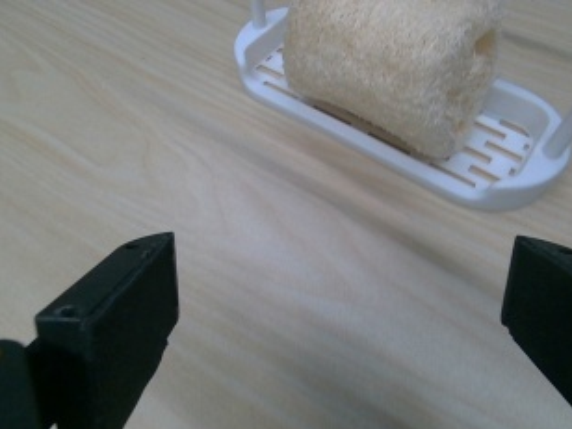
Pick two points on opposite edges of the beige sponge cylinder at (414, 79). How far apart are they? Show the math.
True span ≈ 8.5 cm
Endpoints: (288, 79), (491, 79)
Apparent span = 491 - 288 = 203 px
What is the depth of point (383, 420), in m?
0.129
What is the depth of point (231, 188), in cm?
17.9
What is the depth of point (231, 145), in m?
0.192
